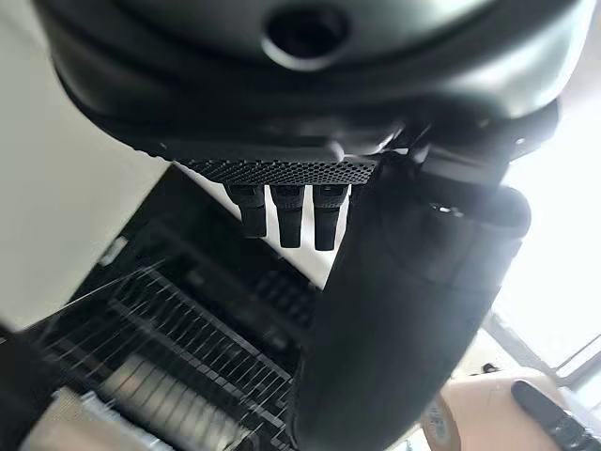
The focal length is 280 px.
which nearer the surface at column 328, row 401 or the surface at column 218, row 335 - The surface at column 328, row 401
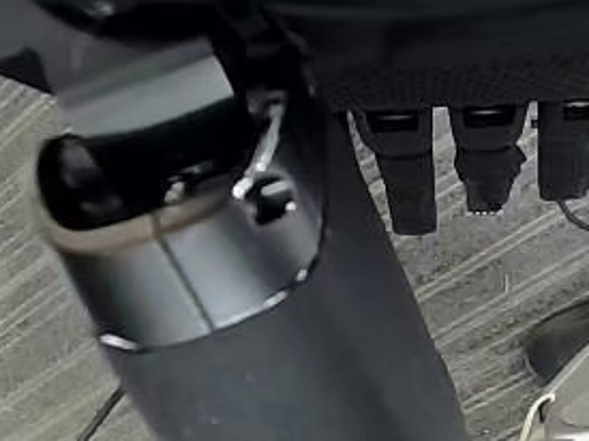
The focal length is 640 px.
which nearer the surface at column 73, row 427 or the surface at column 172, row 412 - The surface at column 172, row 412
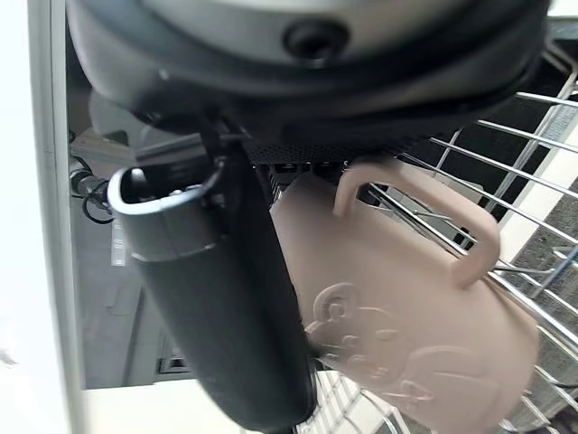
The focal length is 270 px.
which nearer the surface at column 257, row 271 or the surface at column 398, row 349 - The surface at column 257, row 271
